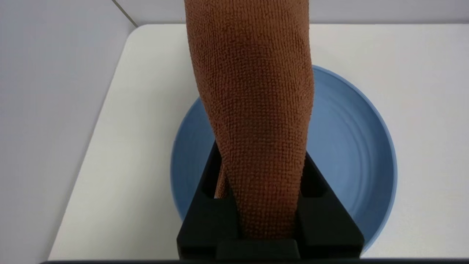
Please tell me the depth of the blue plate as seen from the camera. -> 0.224 m
